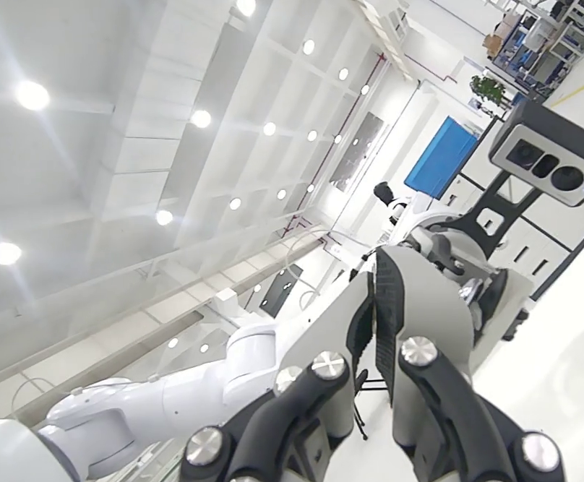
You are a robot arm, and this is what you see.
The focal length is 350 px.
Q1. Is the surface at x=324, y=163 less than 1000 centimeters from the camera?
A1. Yes.

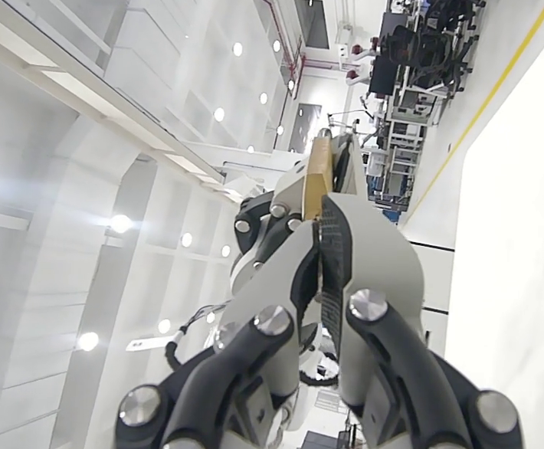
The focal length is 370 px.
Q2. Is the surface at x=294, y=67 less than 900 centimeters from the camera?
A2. Yes.

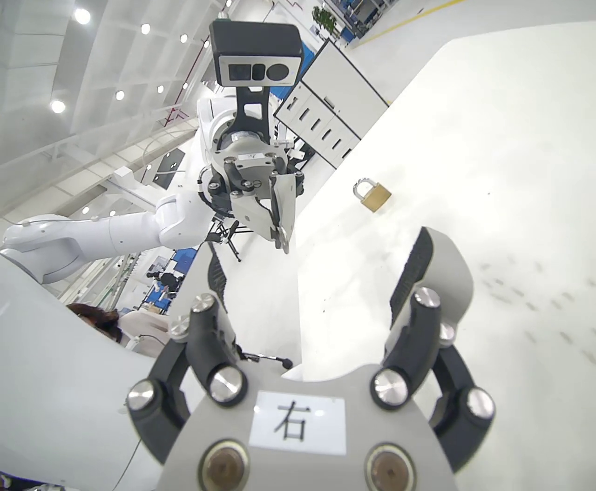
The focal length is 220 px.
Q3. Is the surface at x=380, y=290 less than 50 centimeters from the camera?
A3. Yes.

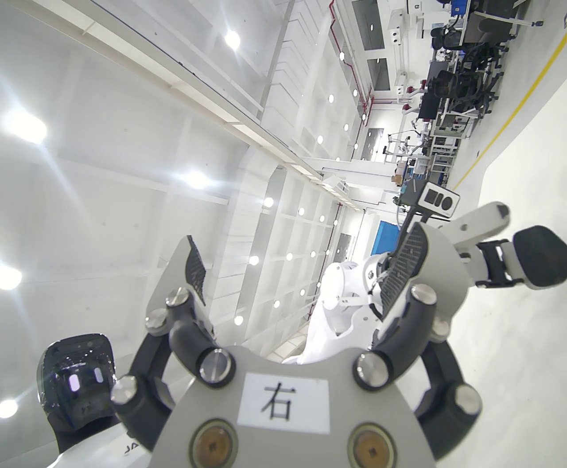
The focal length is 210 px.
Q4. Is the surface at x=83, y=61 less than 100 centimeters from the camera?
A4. No.

